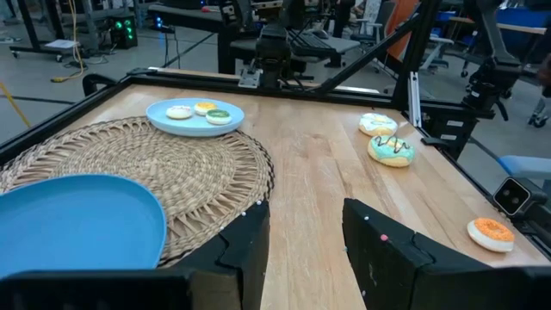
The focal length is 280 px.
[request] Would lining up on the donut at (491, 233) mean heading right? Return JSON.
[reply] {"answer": true}
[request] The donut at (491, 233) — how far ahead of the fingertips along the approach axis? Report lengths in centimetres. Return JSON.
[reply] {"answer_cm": 19.1}
